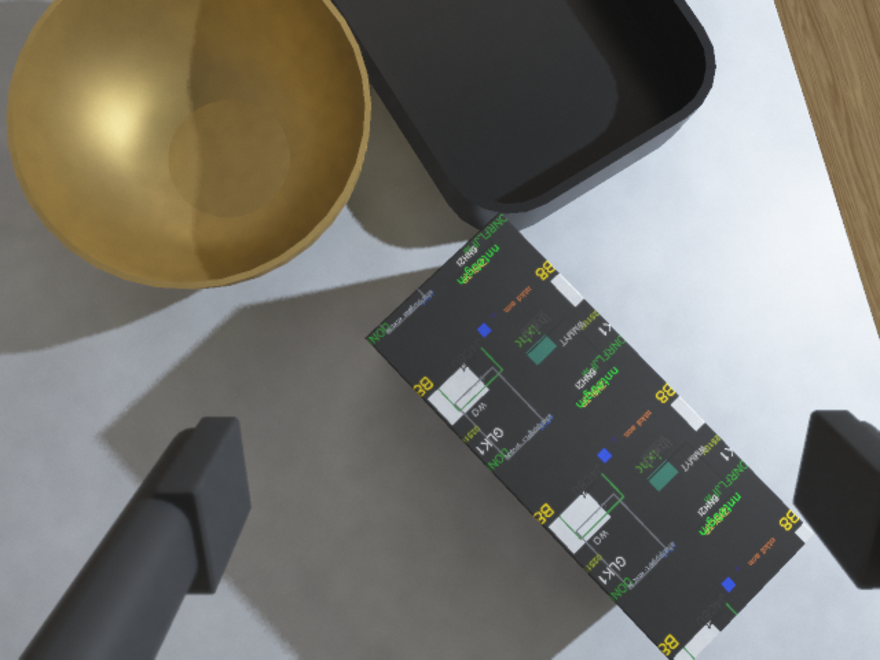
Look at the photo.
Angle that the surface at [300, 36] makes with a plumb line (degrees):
30°
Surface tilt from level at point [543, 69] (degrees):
0°
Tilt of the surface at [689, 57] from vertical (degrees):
0°
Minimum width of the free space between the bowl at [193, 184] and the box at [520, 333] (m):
0.055 m
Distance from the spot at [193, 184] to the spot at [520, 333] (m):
0.221 m
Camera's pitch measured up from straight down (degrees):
6°
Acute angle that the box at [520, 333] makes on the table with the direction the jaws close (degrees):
47°
